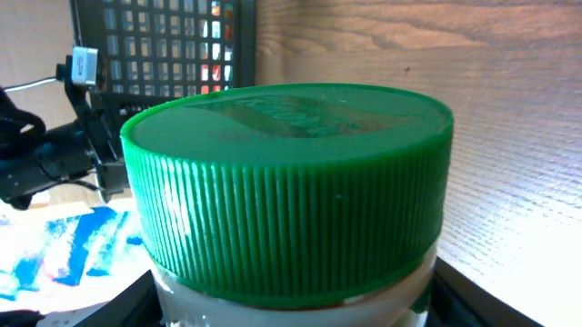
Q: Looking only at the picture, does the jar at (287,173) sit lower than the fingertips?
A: no
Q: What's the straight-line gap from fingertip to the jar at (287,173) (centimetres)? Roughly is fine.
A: 6 cm
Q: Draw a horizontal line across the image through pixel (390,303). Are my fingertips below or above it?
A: above
